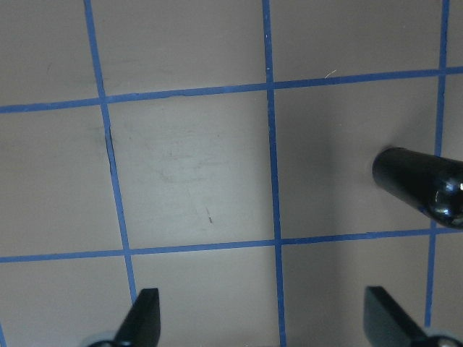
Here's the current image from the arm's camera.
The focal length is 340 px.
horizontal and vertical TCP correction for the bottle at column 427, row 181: 208 mm right / 25 mm up
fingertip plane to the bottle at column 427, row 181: 229 mm
